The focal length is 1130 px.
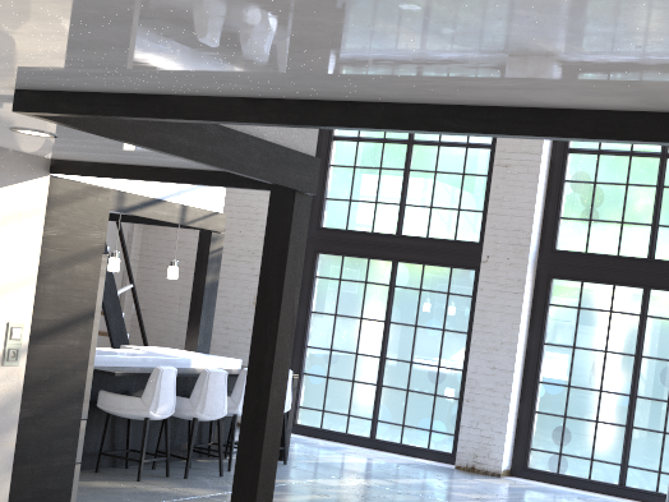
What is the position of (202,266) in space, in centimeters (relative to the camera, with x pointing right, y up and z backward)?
(-133, -16, -1159)

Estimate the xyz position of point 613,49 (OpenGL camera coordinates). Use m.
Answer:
(0.61, 0.44, -2.45)

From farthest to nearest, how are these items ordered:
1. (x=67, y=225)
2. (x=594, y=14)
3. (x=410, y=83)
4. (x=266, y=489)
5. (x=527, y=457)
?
(x=527, y=457)
(x=67, y=225)
(x=266, y=489)
(x=410, y=83)
(x=594, y=14)

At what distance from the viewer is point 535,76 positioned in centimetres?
282

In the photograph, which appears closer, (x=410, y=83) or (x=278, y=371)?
(x=410, y=83)

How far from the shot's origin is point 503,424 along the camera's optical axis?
12.0 m

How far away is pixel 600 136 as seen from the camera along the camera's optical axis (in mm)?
3115

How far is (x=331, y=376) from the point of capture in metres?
13.5

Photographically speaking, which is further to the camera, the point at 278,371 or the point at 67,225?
the point at 67,225

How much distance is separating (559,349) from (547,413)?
0.71 metres

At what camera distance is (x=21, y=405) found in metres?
7.00

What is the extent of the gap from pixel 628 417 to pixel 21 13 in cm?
974

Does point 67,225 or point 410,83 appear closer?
point 410,83

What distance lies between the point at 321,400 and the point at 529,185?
12.0 feet

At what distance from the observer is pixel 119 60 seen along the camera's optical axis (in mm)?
3423

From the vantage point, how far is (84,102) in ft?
13.5

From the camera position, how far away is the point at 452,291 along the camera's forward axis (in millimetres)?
12819

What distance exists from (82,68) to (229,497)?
19.4 ft

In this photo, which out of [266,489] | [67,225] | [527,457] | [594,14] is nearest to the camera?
[594,14]

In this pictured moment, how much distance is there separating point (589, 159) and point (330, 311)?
3606mm

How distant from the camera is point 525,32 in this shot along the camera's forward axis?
7.94ft

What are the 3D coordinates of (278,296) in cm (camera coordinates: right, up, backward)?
(-28, -24, -586)

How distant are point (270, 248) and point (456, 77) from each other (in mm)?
3045
